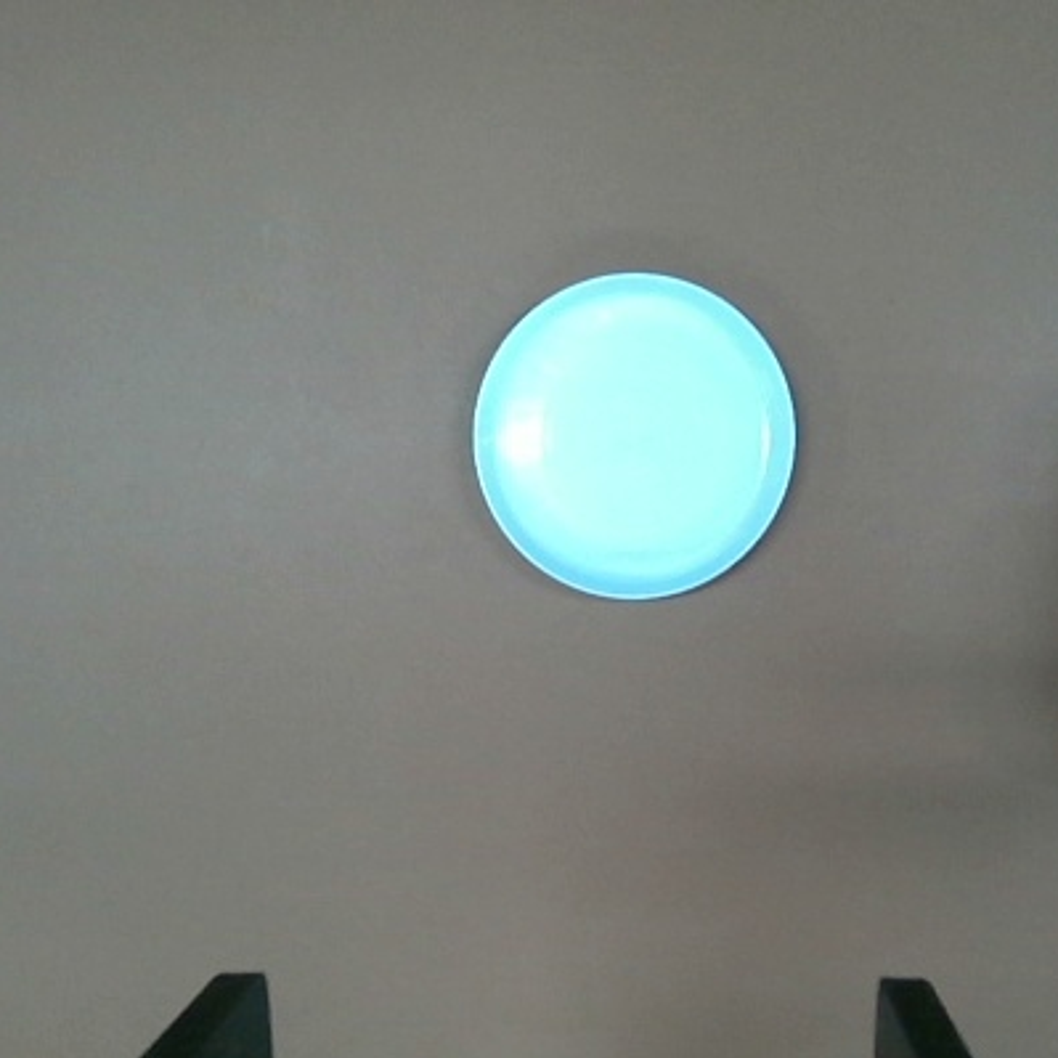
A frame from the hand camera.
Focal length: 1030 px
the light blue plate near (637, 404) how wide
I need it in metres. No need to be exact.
around 0.18 metres
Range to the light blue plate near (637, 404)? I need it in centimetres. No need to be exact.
around 60 centimetres
